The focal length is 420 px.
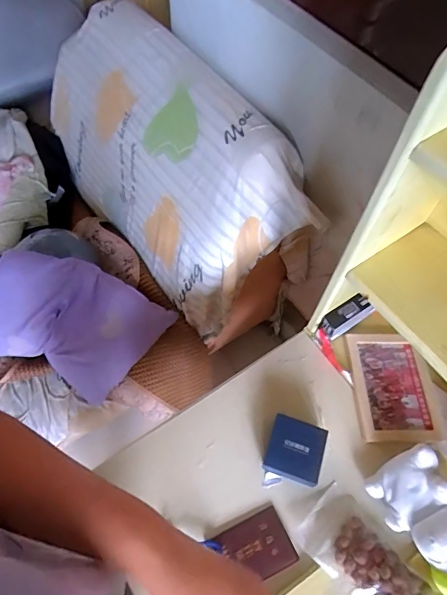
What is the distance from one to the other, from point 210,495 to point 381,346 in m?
0.371

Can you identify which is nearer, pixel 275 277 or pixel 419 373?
pixel 419 373

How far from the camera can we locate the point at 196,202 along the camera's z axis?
2.864 ft

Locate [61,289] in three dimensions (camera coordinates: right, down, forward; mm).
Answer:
(-384, -21, 963)

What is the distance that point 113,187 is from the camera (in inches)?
44.44

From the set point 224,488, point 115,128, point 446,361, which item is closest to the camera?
point 446,361

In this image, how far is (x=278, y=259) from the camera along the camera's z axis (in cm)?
104.6

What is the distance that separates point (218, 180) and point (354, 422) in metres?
0.514

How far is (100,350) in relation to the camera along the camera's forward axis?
98.2 cm

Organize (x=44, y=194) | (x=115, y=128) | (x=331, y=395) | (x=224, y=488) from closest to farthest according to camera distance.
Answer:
(x=224, y=488) → (x=331, y=395) → (x=115, y=128) → (x=44, y=194)

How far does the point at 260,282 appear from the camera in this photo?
1113mm

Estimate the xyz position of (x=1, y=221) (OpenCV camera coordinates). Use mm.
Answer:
(-653, -224, 1179)

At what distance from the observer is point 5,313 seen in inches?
37.07

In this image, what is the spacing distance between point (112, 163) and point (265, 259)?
1.579 feet

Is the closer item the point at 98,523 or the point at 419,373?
the point at 98,523

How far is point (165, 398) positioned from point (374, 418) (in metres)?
0.572

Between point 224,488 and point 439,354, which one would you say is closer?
point 439,354

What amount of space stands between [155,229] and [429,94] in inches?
29.15

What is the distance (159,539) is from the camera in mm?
305

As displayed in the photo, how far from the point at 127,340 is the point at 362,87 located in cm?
72.4

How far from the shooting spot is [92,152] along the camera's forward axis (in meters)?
1.157

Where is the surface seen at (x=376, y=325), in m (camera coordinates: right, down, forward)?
(0.269, 0.048, 0.751)

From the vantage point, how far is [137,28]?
1013mm
